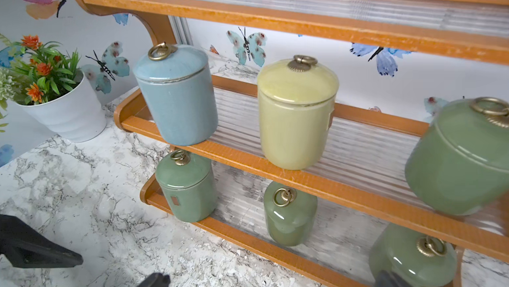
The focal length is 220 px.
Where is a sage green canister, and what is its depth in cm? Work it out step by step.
Location: (184, 175)
Edges: (165, 196), (212, 173)
Size in the image = sqrt((212 - 165)**2 + (196 - 173)**2) = 52 px
True size ~ 7.2 cm
Distance from the camera = focal length * true size / size in the image = 220 * 7.2 / 52 = 30.5 cm
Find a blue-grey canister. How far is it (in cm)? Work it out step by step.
Location: (171, 72)
Edges: (148, 106), (211, 79)
Size in the image = sqrt((211 - 148)**2 + (106 - 79)**2) = 69 px
True size ~ 7.4 cm
Distance from the camera = focal length * true size / size in the image = 220 * 7.4 / 69 = 23.6 cm
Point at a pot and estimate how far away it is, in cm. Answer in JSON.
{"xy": [72, 115], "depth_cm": 45.8}
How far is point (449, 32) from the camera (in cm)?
14.6
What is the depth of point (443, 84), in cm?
41.2
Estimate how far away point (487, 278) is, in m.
0.32
